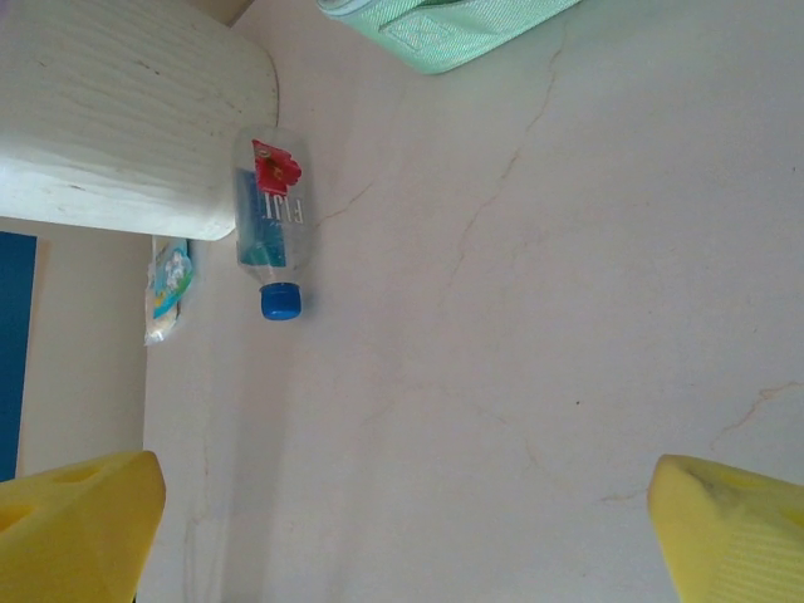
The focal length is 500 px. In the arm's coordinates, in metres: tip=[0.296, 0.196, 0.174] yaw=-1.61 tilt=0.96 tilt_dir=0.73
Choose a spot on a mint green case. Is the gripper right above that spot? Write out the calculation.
Mint green case: pixel (434, 34)
Where the gripper would land: (676, 427)
Gap right in the picture ~ -0.094 m
Gap up in the picture ~ 0.213 m
Picture right, in the arm's axes = (cos(yaw), sin(yaw)) = (cos(-1.61), sin(-1.61)) = (-0.039, -0.999)
Picture up, in the arm's axes = (-sin(yaw), cos(yaw)) = (0.999, -0.039)
Move = gap right * picture right + gap up * picture up = -0.094 * (-0.039, -0.999) + 0.213 * (0.999, -0.039) = (0.216, 0.086) m
New position = tip + move = (0.296, 0.196) + (0.216, 0.086) = (0.512, 0.282) m
Length of the move = sqrt(0.216**2 + 0.086**2) = 0.232 m
Lined up (within 0.02 m)? 0.232 >= 0.02, so no
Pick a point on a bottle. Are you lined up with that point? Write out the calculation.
Bottle: pixel (271, 175)
Where the gripper would land: (676, 427)
Gap right in the picture ~ -0.269 m
Gap up in the picture ~ 0.184 m
Picture right, in the arm's axes = (cos(yaw), sin(yaw)) = (cos(-1.61), sin(-1.61)) = (-0.039, -0.999)
Picture up, in the arm's axes = (-sin(yaw), cos(yaw)) = (0.999, -0.039)
Move = gap right * picture right + gap up * picture up = -0.269 * (-0.039, -0.999) + 0.184 * (0.999, -0.039) = (0.194, 0.262) m
New position = tip + move = (0.296, 0.196) + (0.194, 0.262) = (0.490, 0.458) m
Length of the move = sqrt(0.194**2 + 0.262**2) = 0.326 m
Lined up (within 0.02 m)? 0.326 >= 0.02, so no
